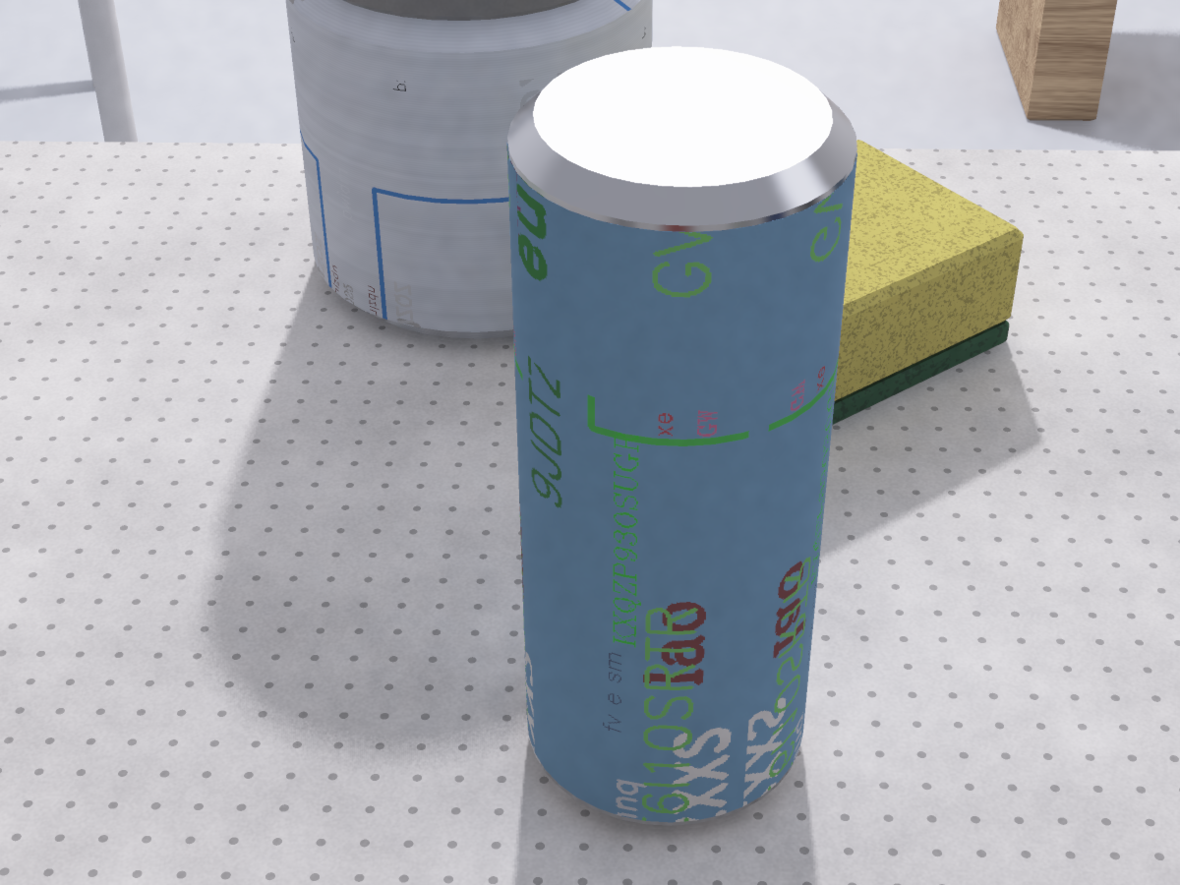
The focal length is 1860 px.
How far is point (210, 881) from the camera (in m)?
0.334
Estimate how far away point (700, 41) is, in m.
2.068
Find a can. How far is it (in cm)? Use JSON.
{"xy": [674, 419], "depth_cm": 28.3}
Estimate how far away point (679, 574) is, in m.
0.301
